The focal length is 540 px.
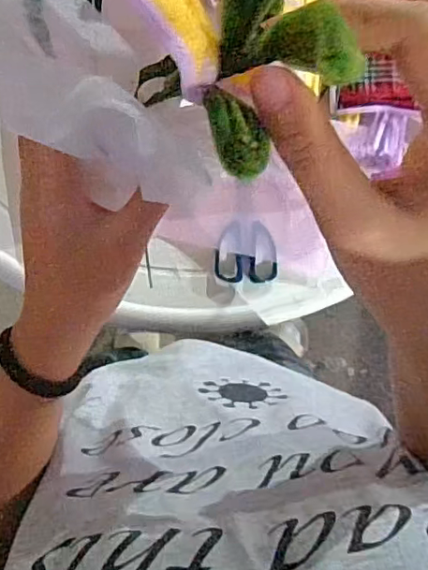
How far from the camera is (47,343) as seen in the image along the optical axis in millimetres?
282

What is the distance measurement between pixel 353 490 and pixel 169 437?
0.409 ft

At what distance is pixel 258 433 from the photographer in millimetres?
355

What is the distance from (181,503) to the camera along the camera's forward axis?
278 mm

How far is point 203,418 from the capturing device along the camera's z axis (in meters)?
0.383

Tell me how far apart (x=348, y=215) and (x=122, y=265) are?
0.138 metres

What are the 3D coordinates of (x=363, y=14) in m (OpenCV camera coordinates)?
(0.044, -0.082, 0.168)

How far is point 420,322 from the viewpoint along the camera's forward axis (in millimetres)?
224

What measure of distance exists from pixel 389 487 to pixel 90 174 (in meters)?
0.211

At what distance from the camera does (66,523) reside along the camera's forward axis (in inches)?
10.27

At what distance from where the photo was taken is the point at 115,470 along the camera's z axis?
0.310 m

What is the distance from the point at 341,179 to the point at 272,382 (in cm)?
30.4

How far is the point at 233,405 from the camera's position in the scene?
403mm

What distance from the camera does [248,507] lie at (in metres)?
0.273

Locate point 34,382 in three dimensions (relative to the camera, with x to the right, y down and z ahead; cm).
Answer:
(-9.8, 5.2, 28.3)

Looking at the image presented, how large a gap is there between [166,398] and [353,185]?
276mm

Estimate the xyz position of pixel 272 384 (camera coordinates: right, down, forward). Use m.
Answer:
(0.042, 0.078, 0.454)
